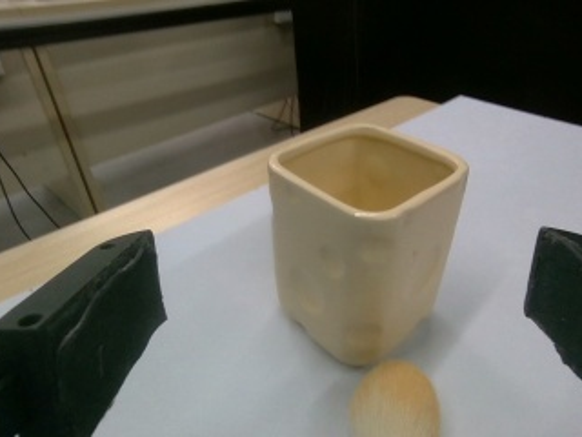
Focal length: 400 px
- How far apart are point (80, 93) and point (344, 215) in real space, point to point? Roughly is fine.
- 134 cm
- What is the Euclidean distance between point (548, 28) and point (401, 261)? Roughly is fine.
- 92 cm
- the depth at point (80, 93)? Roughly is fine.
- 125 cm
- Tell me how far into the scene point (401, 261) sits, measured from the camera. Roughly is fine.
- 18 cm
- Point (48, 39) is further than point (344, 215) by how much? Roughly is fine.
- 64 cm
